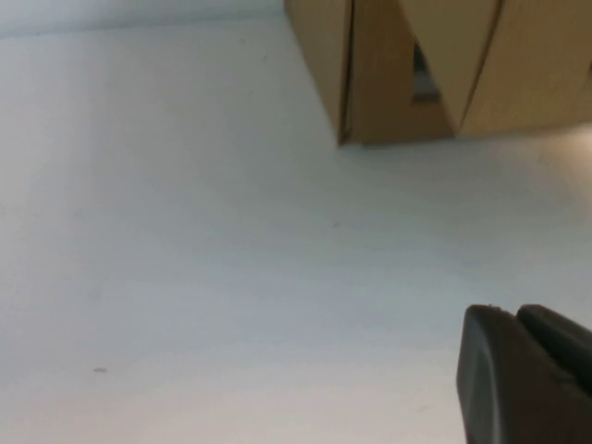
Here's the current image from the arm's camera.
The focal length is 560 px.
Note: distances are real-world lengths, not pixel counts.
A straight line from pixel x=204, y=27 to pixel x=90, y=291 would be 465 mm long.
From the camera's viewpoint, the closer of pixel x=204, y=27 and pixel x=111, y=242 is pixel x=111, y=242.
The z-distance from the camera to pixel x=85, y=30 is 700 mm.
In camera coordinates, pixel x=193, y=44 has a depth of 654 mm.
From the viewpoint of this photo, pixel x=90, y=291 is 332 mm away.
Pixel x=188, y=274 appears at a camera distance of 343 mm.
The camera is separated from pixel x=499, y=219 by 385 mm.
